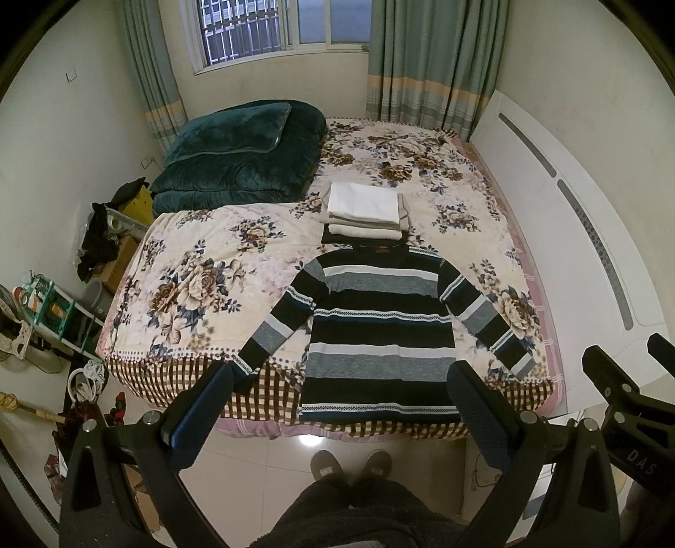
Does the spot at column 200, row 99 sit beyond the 57 cm mark from the camera? Return a boolean. Answer: True
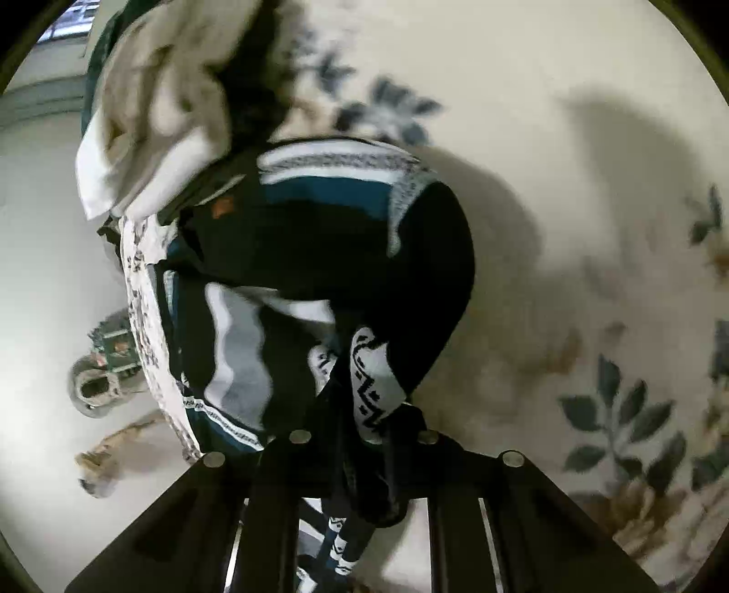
Does the spot at column 391, row 385 sit beyond the 20 cm mark from the camera? Return a boolean. Answer: False
